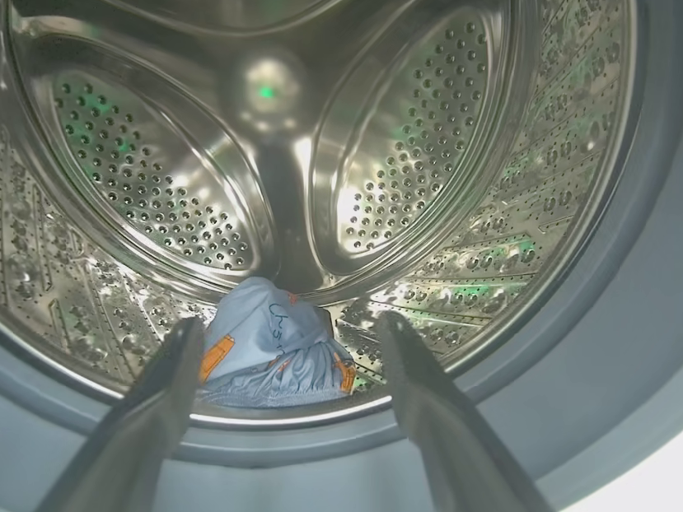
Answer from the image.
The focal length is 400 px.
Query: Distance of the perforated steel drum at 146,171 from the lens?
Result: 16.5 in
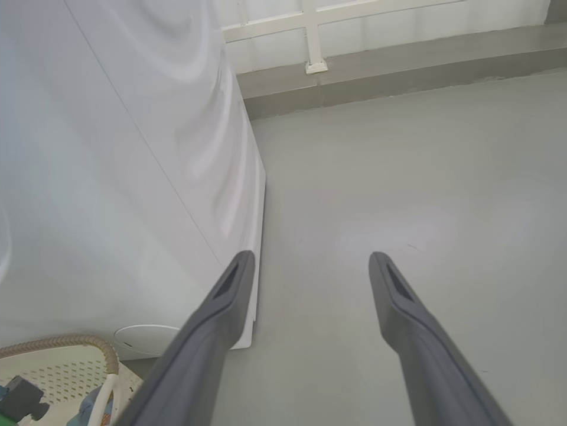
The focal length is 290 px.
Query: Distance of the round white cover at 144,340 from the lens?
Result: 14.9 in
